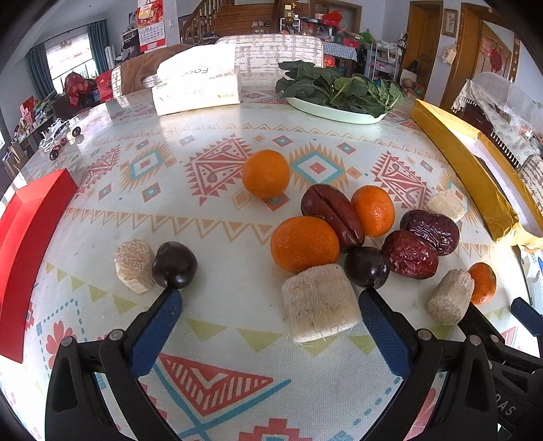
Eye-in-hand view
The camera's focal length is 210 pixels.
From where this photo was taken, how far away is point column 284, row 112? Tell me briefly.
I'd estimate 10.3 in.

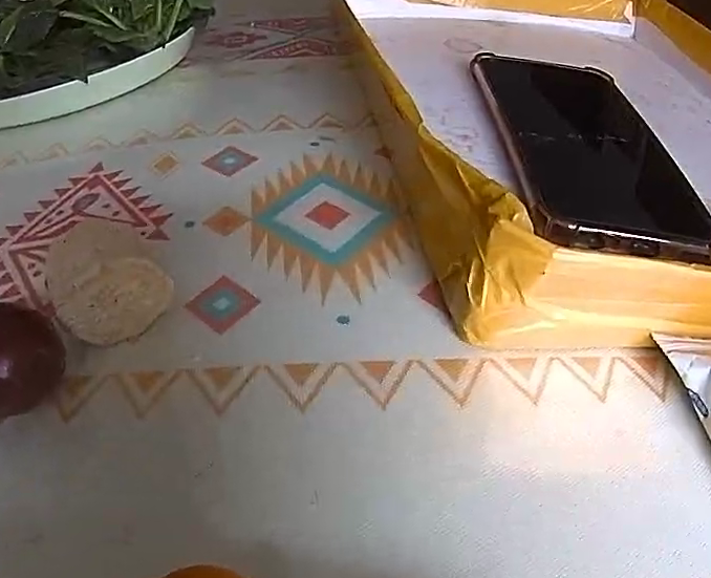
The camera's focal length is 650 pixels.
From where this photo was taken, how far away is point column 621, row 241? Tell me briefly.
I'd estimate 8.2 in.

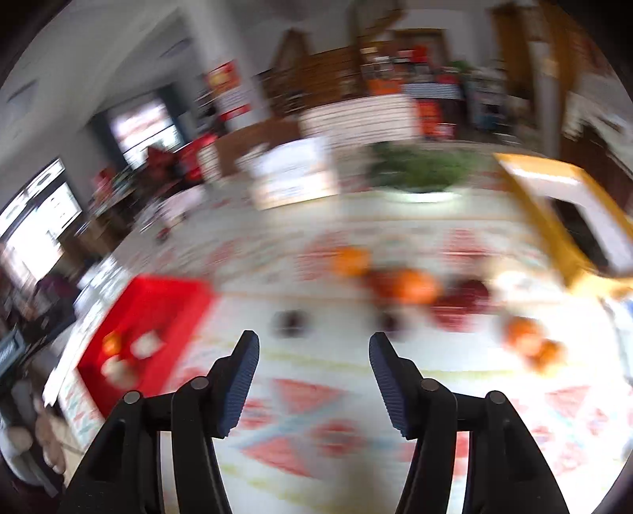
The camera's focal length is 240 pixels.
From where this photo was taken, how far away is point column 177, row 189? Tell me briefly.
I'd estimate 120.4 in.

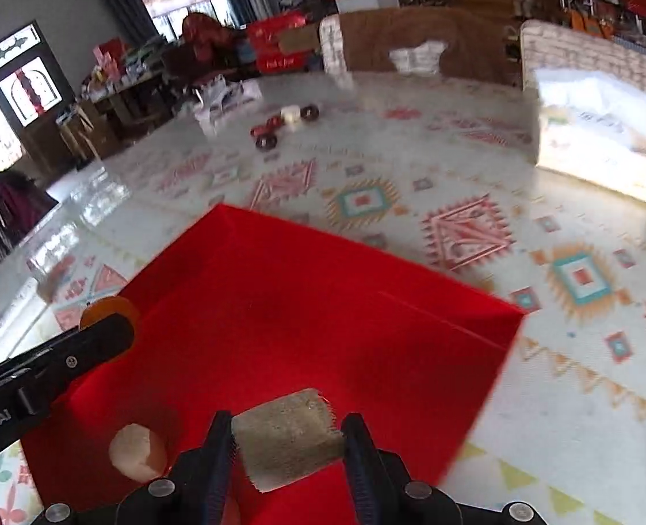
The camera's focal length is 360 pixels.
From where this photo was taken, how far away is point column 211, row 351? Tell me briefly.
I'd estimate 8.2 in.

